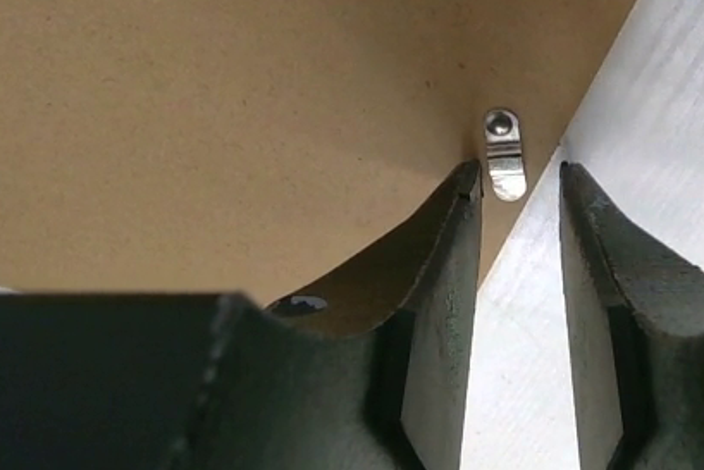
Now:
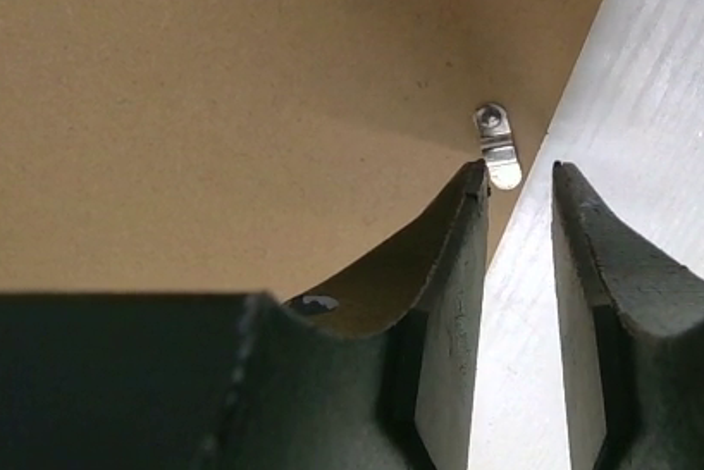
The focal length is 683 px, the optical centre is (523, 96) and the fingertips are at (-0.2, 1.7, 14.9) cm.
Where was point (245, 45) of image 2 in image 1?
[244, 29]
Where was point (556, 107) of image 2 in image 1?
[572, 117]
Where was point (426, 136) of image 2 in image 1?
[429, 139]
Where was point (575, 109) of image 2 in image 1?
[594, 115]
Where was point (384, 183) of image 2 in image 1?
[382, 185]
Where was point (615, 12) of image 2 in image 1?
[649, 13]
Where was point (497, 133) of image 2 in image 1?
[506, 141]
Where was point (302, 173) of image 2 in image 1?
[294, 168]
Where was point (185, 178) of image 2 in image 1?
[168, 165]
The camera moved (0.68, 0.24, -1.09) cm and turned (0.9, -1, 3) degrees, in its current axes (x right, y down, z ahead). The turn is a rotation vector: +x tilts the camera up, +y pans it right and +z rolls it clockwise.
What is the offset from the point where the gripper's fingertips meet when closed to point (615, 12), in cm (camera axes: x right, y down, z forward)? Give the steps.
Same point in image 1: (649, 13)
Lens distortion: small
Without the rotation = (649, 13) rotated by (-0.9, 1, -3) degrees = (657, 17)
Parallax in x = 657 − 615 = 42 px
Pixels from centre = 657 − 523 = 134 px
Depth = (focal length × move right − pixels from centre × move ahead) / parallax = (683 × 0.68 − 134 × (-1.09)) / 42 = (464.44 − (-146.06)) / 42 = 610.5 / 42 = 14.5 cm
Right of the camera = (x − centre x) × depth / focal length = (615 − 523) × 14.5 / 683 = 2.0 cm
Down from the camera = (y − centre y) × depth / focal length = (12 − 96) × 14.5 / 683 = -1.8 cm
Offset = (right, down, depth) − fingertips = (2.0, -1.8, 14.5) − (-0.2, 1.7, 14.9) = (2.2, -3.5, -0.4) cm
If I closed now, would that point be between the fingertips? no
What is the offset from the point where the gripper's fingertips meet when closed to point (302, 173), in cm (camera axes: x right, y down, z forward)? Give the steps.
Same point in image 1: (294, 168)
Lens distortion: small
Without the rotation = (294, 168) rotated by (-0.9, 1, -3) degrees = (311, 190)
Parallax in y = 190 − 173 = 17 px
Pixels from centre = 190 − 96 = 94 px
Depth = (focal length × move down − pixels from centre × move ahead) / parallax = (683 × 0.24 − 94 × (-1.09)) / 17 = (163.92 − (-102.46)) / 17 = 266.38 / 17 = 15.7 cm
Right of the camera = (x − centre x) × depth / focal length = (302 − 523) × 15.7 / 683 = -5.1 cm
Down from the camera = (y − centre y) × depth / focal length = (173 − 96) × 15.7 / 683 = 1.8 cm
Offset = (right, down, depth) − fingertips = (-5.1, 1.8, 15.7) − (-0.2, 1.7, 14.9) = (-4.9, 0.1, 0.8) cm
If I closed now, would that point be between the fingertips? maybe
